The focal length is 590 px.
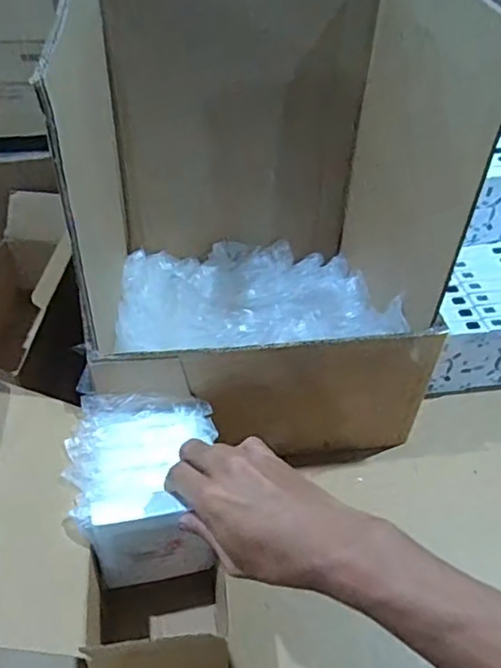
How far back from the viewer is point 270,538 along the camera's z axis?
1.102 feet

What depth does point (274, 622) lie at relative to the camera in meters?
0.46

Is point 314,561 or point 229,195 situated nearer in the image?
point 314,561

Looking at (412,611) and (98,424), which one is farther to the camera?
(98,424)

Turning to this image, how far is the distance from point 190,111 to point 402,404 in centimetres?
38.2

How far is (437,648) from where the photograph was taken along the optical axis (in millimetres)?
312

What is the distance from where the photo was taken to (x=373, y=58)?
0.64m

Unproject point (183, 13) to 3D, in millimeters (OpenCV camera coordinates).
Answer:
(-65, -302, 604)

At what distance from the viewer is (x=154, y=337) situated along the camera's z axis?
0.62 metres

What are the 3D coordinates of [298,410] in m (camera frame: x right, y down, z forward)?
(0.045, 0.073, 0.555)

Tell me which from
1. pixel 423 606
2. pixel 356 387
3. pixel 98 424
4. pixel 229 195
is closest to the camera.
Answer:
pixel 423 606

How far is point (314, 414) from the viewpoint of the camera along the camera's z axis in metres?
0.56

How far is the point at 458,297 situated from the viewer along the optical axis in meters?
0.67

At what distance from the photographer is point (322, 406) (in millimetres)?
556

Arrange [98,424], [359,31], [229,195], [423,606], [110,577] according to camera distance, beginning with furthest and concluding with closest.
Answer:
[229,195] > [359,31] > [98,424] > [110,577] > [423,606]

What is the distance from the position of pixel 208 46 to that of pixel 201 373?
34.5 cm

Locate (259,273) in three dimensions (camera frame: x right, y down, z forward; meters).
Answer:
(0.011, -0.072, 0.747)

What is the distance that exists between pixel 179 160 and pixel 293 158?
133 millimetres

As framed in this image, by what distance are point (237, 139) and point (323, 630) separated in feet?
1.71

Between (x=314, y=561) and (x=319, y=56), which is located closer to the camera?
(x=314, y=561)

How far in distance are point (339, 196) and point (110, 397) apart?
40.8 centimetres

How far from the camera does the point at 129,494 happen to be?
0.42 metres
